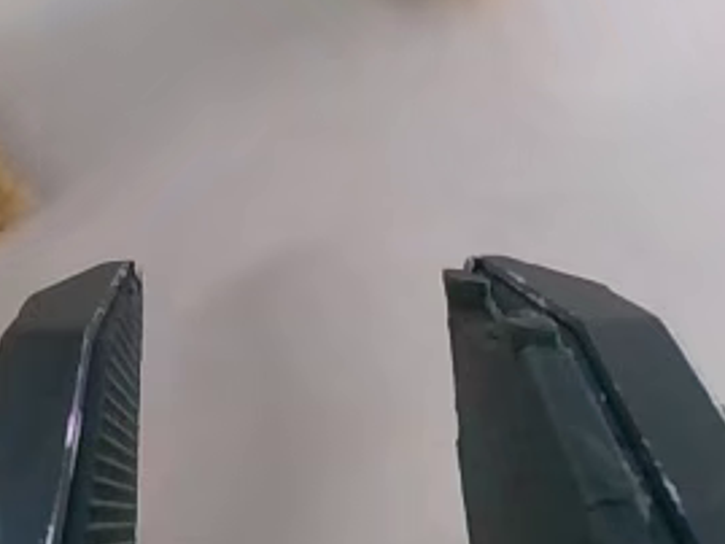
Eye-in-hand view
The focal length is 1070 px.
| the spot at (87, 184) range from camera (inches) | 5.9 |
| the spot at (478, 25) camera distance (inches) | 8.3 |
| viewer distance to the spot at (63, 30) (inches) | 6.2 |
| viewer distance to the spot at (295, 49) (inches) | 7.3 |
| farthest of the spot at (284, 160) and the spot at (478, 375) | spot at (284, 160) |
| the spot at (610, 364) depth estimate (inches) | 3.0 |
